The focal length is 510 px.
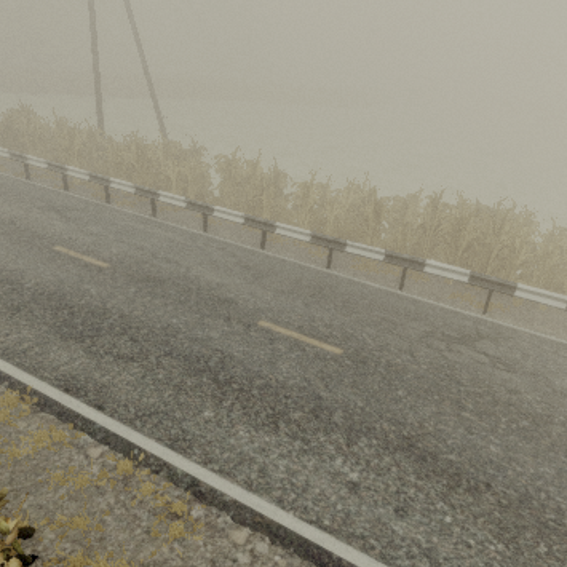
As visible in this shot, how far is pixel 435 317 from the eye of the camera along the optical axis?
10735mm

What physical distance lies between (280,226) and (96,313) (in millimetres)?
5396

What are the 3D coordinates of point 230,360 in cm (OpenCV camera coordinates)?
(-87, 130, 842)

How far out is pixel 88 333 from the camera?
896cm

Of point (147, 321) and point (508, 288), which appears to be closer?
point (147, 321)

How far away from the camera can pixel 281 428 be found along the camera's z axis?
22.7ft

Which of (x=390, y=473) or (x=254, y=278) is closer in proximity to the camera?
(x=390, y=473)

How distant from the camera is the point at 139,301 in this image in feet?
33.4

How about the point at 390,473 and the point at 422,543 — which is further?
the point at 390,473

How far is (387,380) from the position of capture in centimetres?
816

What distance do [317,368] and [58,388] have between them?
13.1ft

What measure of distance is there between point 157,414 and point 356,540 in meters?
3.30

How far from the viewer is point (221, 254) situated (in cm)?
1309

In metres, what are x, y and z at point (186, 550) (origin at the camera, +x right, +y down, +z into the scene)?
(-1.06, 2.91, 5.24)

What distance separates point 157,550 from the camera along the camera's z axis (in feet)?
17.1

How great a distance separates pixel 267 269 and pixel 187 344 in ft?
13.5

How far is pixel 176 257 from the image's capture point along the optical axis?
12.5 meters

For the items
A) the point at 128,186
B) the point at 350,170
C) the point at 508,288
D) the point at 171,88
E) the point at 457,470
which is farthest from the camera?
the point at 171,88

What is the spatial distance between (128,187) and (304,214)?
5337 millimetres

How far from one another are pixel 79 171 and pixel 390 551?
50.0 feet

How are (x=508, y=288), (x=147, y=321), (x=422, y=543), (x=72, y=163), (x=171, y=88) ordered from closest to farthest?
(x=422, y=543)
(x=147, y=321)
(x=508, y=288)
(x=72, y=163)
(x=171, y=88)
